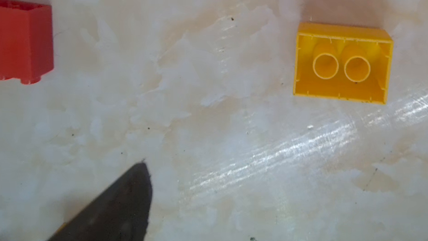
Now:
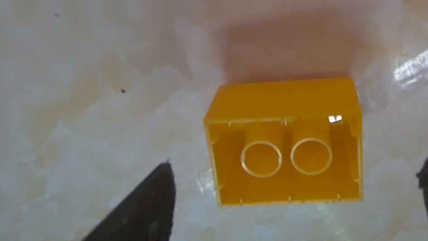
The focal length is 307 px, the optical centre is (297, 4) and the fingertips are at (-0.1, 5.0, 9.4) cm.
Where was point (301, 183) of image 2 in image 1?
[348, 86]
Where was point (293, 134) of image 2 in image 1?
[348, 51]
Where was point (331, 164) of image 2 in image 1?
[369, 76]
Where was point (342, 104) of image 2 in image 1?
[381, 36]
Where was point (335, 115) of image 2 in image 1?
[377, 40]
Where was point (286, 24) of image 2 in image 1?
out of view
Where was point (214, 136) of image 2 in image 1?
[300, 44]
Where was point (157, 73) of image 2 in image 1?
[257, 10]
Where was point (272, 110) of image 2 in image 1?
[338, 33]
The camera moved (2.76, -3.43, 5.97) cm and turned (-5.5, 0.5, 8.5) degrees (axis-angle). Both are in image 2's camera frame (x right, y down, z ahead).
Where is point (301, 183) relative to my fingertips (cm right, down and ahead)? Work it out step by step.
In image 1: (348, 86)
Lens distortion: small
With the camera's turn undone = (348, 86) rotated by (5.5, -0.5, -8.5) degrees = (353, 47)
Disparity in y = 47 − 183 = -136 px
Pixels from centre = 47 − 4 = 43 px
Depth = (focal length × move down − pixels from centre × move ahead) / disparity = (307 × (-3.43) − 43 × 5.97) / (-136) = (-1053.01 − 256.71) / (-136) = -1309.72 / (-136) = 9.6 cm
Right of the camera ≈ 0.1 cm
Down from the camera ≈ 5.3 cm
Offset = (right, down, depth) − fingertips = (0.1, 5.3, 9.6) − (-0.1, 5.0, 9.4) = (0.2, 0.3, 0.2) cm
Between the fingers? yes
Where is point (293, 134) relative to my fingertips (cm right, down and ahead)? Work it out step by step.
In image 1: (348, 51)
Lens distortion: small
With the camera's turn undone = (348, 51) rotated by (5.5, -0.5, -8.5) degrees = (349, 14)
Disparity in y = 14 − 134 = -120 px
Pixels from centre = 14 − 4 = 10 px
Depth = (focal length × move down − pixels from centre × move ahead) / disparity = (307 × (-3.43) − 10 × 5.97) / (-120) = (-1053.01 − 59.7) / (-120) = -1112.71 / (-120) = 9.3 cm
Right of the camera ≈ -0.1 cm
Down from the camera ≈ 3.7 cm
Offset = (right, down, depth) − fingertips = (-0.1, 3.7, 9.3) − (-0.1, 5.0, 9.4) = (0.0, -1.3, -0.1) cm
Between the fingers? maybe
